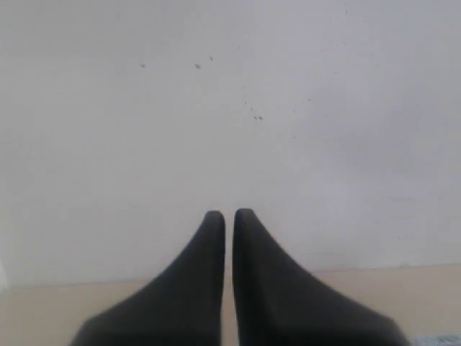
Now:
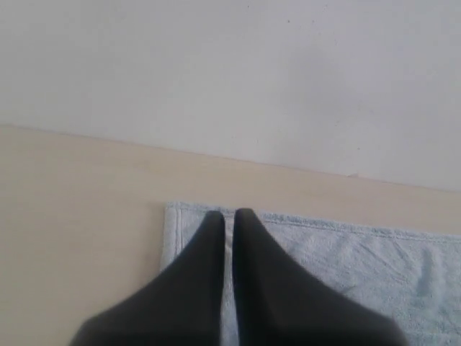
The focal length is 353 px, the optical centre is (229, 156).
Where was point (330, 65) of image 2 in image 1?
[338, 163]
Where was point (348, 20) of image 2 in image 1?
[344, 123]
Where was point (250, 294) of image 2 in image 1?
on the gripper
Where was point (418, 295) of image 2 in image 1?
out of view
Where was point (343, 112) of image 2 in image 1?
[362, 201]
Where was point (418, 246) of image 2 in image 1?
out of view
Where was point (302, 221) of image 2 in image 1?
hidden
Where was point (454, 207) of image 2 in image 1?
out of view
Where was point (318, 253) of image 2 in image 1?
out of view
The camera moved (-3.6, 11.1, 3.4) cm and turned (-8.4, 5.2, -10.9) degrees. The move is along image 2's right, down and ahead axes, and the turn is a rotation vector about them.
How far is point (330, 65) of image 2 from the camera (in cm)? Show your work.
In image 1: (338, 163)
Lens distortion: small
Without the rotation = (338, 163) rotated by (8.4, -5.2, 10.9) degrees = (306, 129)
Parallax in y = 129 - 65 = 64 px
Pixels from centre = 129 - 156 = -27 px
Depth = (focal length × move down - pixels from centre × move ahead) / parallax = (353 × 11.1 - (-27) × 3.4) / 64 = (3918.3 - (-91.8)) / 64 = 4010.1 / 64 = 62.7 cm
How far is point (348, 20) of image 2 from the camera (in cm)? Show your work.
In image 1: (344, 123)
Lens distortion: small
Without the rotation = (344, 123) rotated by (8.4, -5.2, 10.9) degrees = (321, 91)
Parallax in y = 91 - 20 = 71 px
Pixels from centre = 91 - 156 = -65 px
Depth = (focal length × move down - pixels from centre × move ahead) / parallax = (353 × 11.1 - (-65) × 3.4) / 71 = (3918.3 - (-221)) / 71 = 4139.3 / 71 = 58.3 cm
